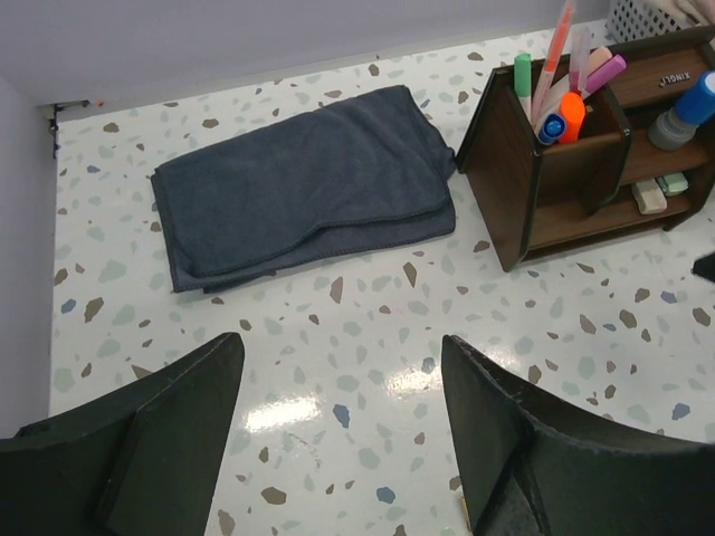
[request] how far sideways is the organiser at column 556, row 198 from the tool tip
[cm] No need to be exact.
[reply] right: 19 centimeters
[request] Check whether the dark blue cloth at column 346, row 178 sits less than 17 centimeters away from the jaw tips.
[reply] no
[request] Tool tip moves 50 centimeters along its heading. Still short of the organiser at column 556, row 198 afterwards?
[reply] no
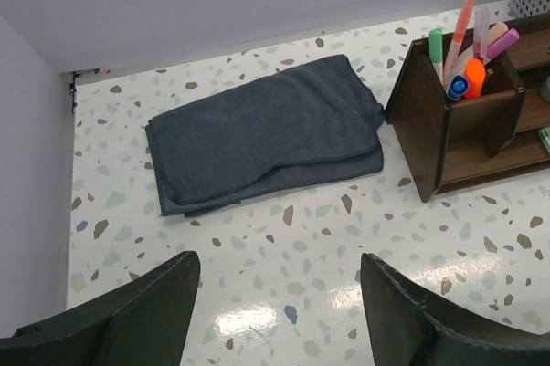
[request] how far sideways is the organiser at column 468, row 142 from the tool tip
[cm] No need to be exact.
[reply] right: 21 centimeters
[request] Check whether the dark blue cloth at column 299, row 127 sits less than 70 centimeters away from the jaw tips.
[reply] yes
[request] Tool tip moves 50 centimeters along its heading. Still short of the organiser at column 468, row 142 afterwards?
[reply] no
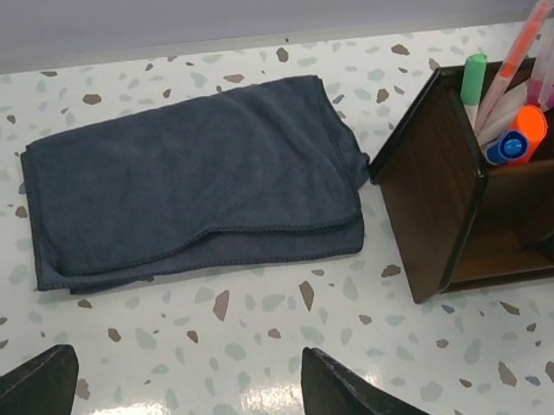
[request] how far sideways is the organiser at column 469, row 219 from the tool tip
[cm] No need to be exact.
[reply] right: 18 centimeters
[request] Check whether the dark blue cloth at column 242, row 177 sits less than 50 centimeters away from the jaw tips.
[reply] yes
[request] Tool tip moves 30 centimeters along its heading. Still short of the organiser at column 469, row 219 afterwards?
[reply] no
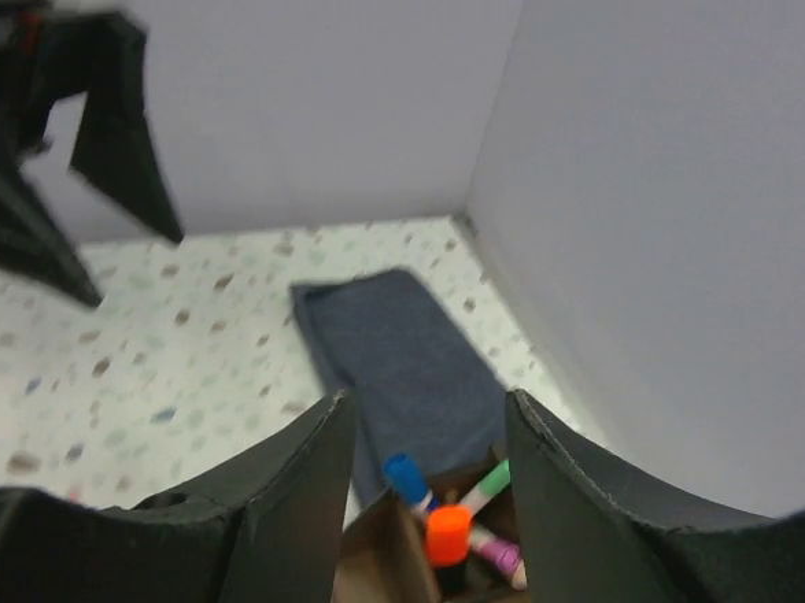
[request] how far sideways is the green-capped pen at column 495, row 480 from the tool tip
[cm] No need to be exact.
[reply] right: 4 centimeters
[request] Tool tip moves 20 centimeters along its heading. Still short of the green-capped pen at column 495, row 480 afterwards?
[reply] no
